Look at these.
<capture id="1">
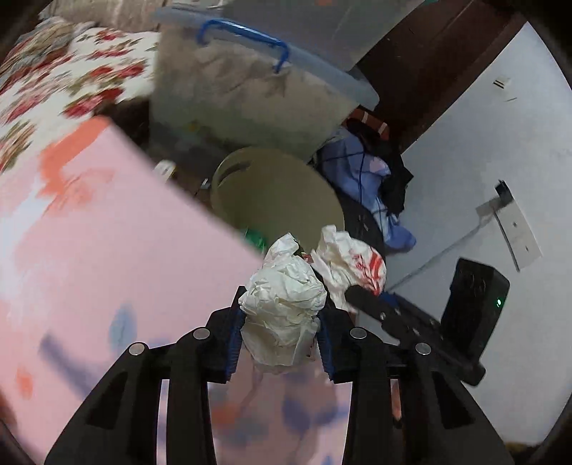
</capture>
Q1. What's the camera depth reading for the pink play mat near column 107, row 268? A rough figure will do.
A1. 0.15 m

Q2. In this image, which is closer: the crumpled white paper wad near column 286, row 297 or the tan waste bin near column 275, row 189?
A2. the crumpled white paper wad

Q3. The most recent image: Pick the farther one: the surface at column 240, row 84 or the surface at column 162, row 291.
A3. the surface at column 240, row 84

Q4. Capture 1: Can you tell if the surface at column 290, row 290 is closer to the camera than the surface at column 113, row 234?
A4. yes

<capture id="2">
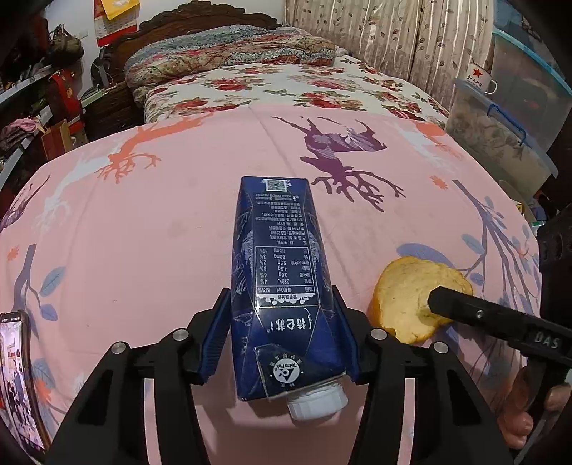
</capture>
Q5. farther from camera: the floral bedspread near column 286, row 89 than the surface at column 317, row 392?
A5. yes

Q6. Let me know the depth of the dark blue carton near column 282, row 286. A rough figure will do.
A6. 0.09 m

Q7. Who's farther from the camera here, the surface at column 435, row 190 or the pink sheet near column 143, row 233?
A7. the surface at column 435, row 190

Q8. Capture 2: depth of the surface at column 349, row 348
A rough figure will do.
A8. 0.07 m

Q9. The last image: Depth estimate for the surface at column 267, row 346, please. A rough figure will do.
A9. 0.08 m

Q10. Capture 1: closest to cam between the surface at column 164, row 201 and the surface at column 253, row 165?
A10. the surface at column 164, row 201

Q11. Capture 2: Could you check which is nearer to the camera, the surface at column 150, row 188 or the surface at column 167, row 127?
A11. the surface at column 150, row 188

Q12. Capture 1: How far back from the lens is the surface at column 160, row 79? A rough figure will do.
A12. 0.30 m

